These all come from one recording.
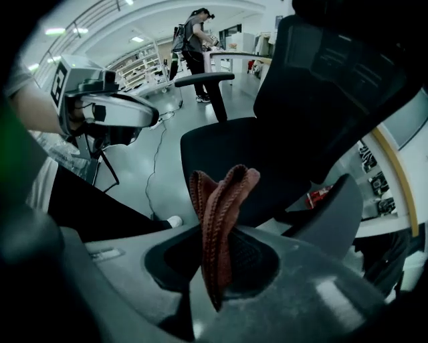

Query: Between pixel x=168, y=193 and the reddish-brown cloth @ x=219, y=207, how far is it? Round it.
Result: 0.86m
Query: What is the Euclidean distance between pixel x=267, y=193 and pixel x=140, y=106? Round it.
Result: 0.38m
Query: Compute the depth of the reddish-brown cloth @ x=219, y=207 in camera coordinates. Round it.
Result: 0.08m
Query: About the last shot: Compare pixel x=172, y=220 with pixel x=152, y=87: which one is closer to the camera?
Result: Pixel x=172, y=220
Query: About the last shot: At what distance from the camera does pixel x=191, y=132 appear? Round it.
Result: 0.48m
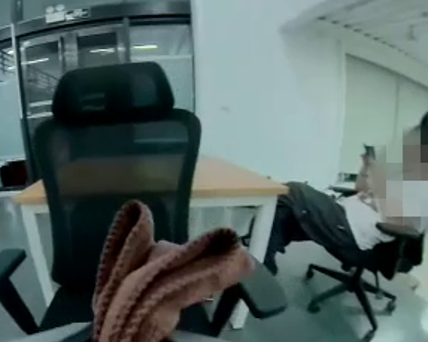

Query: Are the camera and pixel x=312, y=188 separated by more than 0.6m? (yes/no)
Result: Yes
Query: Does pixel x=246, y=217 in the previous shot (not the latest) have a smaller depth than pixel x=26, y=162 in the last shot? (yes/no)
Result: Yes
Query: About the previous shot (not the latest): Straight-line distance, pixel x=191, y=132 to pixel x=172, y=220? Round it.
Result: 0.58m
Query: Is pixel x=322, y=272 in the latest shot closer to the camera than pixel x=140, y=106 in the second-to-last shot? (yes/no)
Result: No
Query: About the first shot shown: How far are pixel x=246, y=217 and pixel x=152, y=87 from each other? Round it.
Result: 3.41m
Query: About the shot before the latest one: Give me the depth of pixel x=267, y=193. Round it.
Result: 0.32m
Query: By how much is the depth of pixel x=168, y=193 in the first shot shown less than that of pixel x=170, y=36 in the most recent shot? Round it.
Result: 2.19m
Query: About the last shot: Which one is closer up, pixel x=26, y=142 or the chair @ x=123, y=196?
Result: The chair @ x=123, y=196
